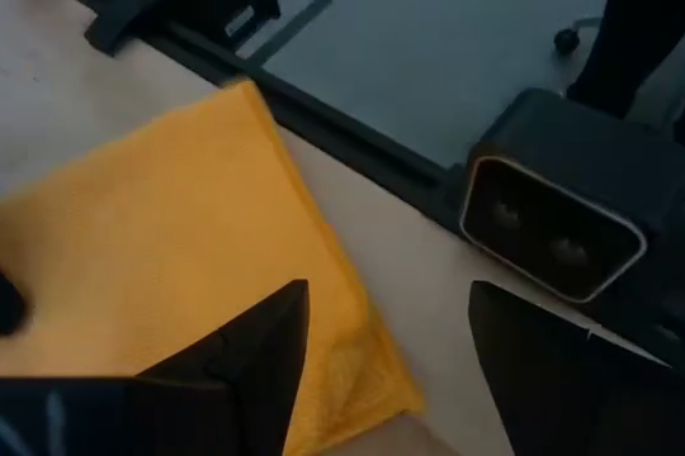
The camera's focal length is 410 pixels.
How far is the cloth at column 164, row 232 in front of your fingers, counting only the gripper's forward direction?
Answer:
Around 6.4 centimeters
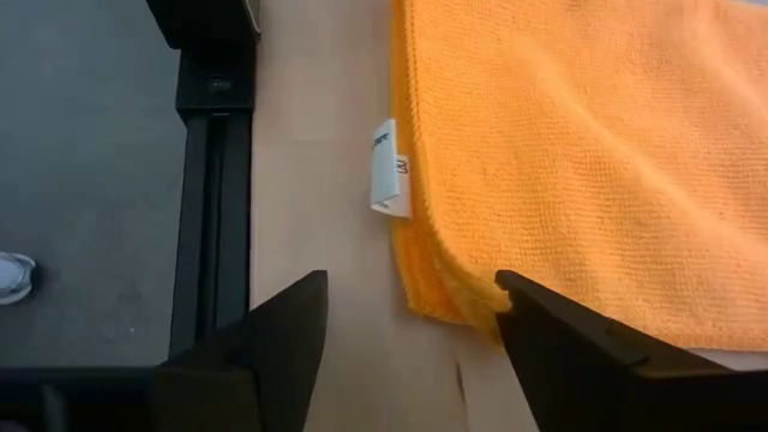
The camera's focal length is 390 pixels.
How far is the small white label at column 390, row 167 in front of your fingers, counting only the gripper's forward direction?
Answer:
Around 1.4 centimeters
